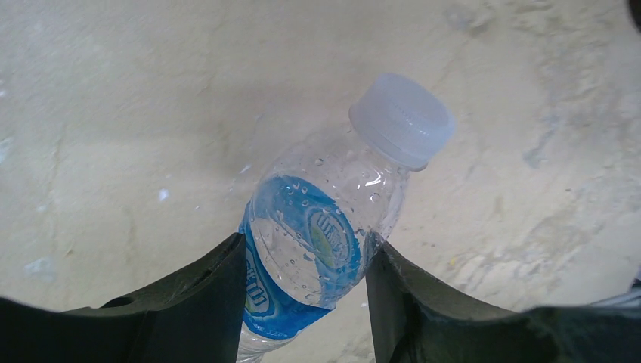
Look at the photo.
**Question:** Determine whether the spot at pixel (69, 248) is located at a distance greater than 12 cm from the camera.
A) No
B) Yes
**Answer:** B

